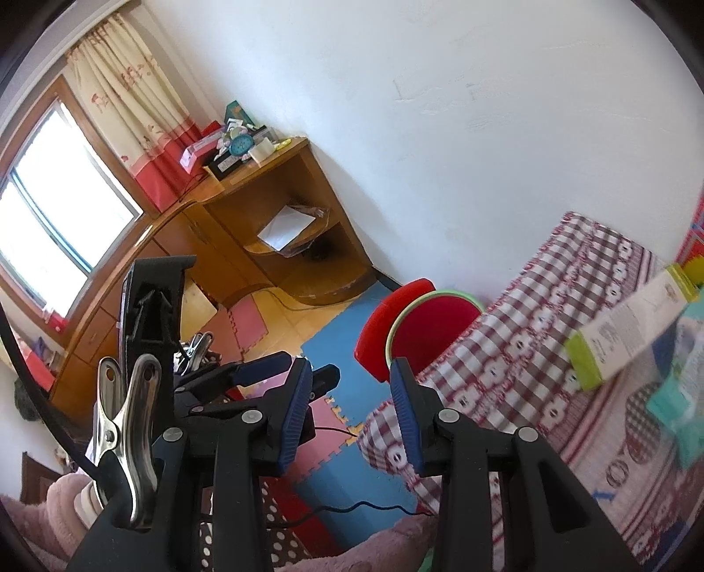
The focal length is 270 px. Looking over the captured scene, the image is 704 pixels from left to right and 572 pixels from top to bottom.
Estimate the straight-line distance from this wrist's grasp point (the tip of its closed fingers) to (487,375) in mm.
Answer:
155

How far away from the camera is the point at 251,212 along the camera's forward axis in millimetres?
1197

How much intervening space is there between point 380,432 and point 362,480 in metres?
0.81

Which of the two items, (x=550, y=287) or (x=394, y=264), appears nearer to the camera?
(x=550, y=287)

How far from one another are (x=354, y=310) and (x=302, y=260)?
441 mm

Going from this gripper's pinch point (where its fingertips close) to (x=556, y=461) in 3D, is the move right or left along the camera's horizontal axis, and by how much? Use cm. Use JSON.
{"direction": "right", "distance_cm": 5.7}

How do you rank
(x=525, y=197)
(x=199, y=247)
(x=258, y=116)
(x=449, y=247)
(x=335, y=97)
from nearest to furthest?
(x=525, y=197) → (x=335, y=97) → (x=449, y=247) → (x=258, y=116) → (x=199, y=247)

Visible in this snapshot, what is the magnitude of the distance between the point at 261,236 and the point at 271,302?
516mm

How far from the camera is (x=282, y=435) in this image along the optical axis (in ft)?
0.23

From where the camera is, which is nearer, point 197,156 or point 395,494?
point 395,494

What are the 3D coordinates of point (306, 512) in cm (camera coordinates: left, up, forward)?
(17.8, -83.1, 77.8)

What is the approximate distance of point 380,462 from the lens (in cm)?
23.2

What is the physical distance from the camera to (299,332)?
1.39 m

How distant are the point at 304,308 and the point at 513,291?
1309mm

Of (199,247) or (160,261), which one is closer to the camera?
(160,261)

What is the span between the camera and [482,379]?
0.715 feet

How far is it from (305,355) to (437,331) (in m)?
0.78

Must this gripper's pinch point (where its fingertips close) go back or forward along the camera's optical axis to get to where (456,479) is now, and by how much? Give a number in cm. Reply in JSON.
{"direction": "back", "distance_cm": 7.7}

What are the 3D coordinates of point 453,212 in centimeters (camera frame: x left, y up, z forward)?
(-21.4, 17.6, 53.3)

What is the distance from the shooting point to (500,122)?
281mm

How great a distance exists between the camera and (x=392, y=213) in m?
0.76

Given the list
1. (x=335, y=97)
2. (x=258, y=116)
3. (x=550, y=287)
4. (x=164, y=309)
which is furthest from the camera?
(x=258, y=116)

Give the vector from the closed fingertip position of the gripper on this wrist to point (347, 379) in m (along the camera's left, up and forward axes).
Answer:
(0.027, -0.326, 0.991)

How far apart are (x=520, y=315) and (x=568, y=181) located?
214 millimetres

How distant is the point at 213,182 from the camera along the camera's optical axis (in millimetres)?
1084

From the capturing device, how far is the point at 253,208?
119.4 cm

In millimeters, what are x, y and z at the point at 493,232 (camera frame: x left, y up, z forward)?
(-275, 123, 474)
